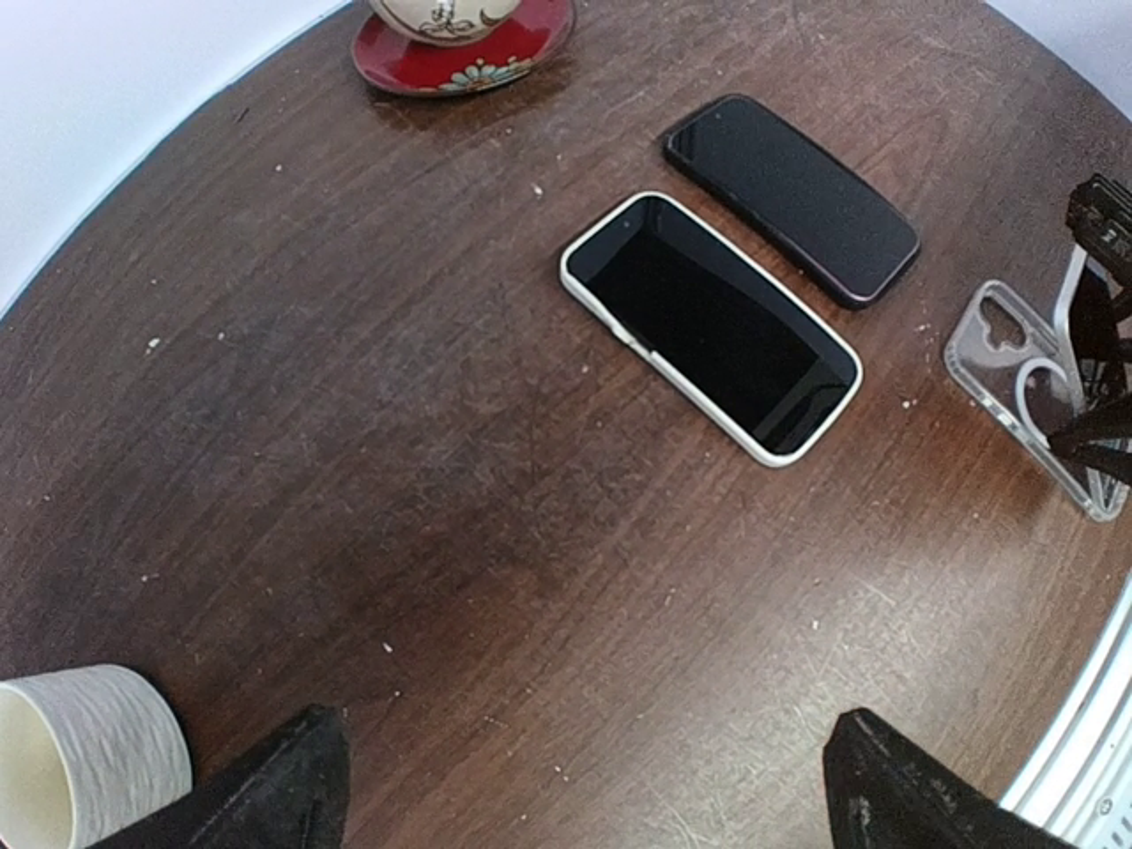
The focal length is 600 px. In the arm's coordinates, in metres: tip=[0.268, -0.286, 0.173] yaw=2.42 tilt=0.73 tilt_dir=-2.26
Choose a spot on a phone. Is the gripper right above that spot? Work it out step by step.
Phone: pixel (710, 319)
Where the gripper would land: (597, 675)
Offset right in the image ≈ 0.055 m
Offset up in the image ≈ 0.163 m
Image right, in the arm's axes = (cos(yaw), sin(yaw)) = (cos(2.42), sin(2.42)) = (-0.751, 0.661)
Image up, in the arm's axes = (-sin(yaw), cos(yaw)) = (-0.661, -0.751)
Move = offset right * image right + offset up * image up = 0.055 * (-0.751, 0.661) + 0.163 * (-0.661, -0.751) = (-0.149, -0.086) m
New position = tip + move = (0.268, -0.286) + (-0.149, -0.086) = (0.119, -0.372) m
Distance to move = sqrt((-0.149)^2 + (-0.086)^2) = 0.172 m
Lined up (within 0.02 m)? 0.172 >= 0.02, so no
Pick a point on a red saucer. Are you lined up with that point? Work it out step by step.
Red saucer: pixel (402, 66)
Where the gripper would land: (597, 675)
Offset right in the image ≈ -0.128 m
Offset up in the image ≈ 0.364 m
Image right, in the arm's axes = (cos(yaw), sin(yaw)) = (cos(2.42), sin(2.42)) = (-0.751, 0.661)
Image up, in the arm's axes = (-sin(yaw), cos(yaw)) = (-0.661, -0.751)
Move = offset right * image right + offset up * image up = -0.128 * (-0.751, 0.661) + 0.364 * (-0.661, -0.751) = (-0.144, -0.358) m
New position = tip + move = (0.268, -0.286) + (-0.144, -0.358) = (0.124, -0.644) m
Distance to move = sqrt((-0.144)^2 + (-0.358)^2) = 0.386 m
Lined up (within 0.02 m)? 0.386 >= 0.02, so no
